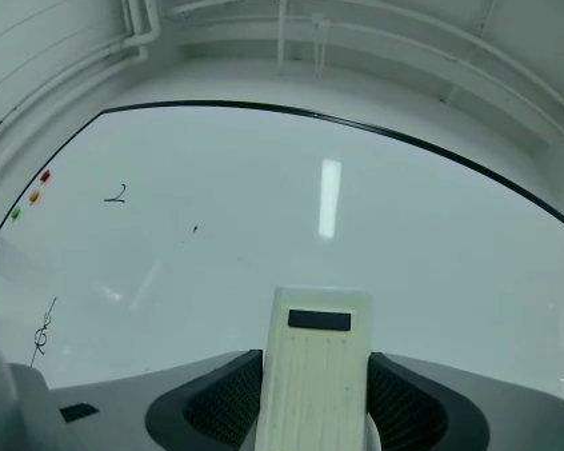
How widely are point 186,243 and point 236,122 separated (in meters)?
0.198

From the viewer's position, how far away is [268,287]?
5.34 inches

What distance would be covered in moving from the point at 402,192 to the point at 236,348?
194 millimetres

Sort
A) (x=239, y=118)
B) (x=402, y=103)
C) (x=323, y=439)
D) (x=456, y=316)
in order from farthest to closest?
(x=402, y=103) > (x=239, y=118) > (x=456, y=316) > (x=323, y=439)

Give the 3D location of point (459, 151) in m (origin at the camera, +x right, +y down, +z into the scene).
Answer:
(1.046, -0.496, 0.921)

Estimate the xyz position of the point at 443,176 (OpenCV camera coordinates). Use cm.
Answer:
(18.2, -6.3, 18.7)

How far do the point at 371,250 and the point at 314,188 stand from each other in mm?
79

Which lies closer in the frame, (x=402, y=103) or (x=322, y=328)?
(x=322, y=328)

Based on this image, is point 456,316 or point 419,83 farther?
point 419,83

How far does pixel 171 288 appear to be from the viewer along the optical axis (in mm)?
143

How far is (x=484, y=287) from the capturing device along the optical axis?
0.110m

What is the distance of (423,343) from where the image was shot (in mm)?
98

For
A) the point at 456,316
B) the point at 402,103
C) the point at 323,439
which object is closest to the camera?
the point at 323,439

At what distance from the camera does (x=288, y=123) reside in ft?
0.867

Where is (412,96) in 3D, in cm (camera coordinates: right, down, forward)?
(99.3, -108.5, 129.8)

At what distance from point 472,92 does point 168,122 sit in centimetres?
205.1

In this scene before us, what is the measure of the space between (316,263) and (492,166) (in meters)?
1.586

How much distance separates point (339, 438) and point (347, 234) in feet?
0.438

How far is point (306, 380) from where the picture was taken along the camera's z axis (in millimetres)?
75

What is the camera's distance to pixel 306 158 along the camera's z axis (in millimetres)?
215

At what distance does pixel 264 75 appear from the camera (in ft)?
4.528

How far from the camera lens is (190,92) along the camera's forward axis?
1.267 metres

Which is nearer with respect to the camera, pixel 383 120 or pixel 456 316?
pixel 456 316
